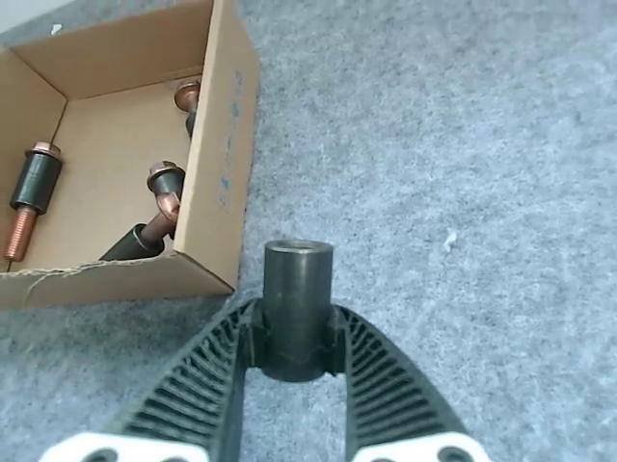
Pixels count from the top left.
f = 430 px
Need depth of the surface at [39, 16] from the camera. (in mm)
Looks like 373 mm.
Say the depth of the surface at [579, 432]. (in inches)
Somewhere near 5.9 in.
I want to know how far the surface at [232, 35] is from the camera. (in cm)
About 23.3 cm from the camera.
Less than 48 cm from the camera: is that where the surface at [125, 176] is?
Yep.
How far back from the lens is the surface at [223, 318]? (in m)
I'd say 0.114 m.
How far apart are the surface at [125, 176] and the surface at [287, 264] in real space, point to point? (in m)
Just about 0.188 m.
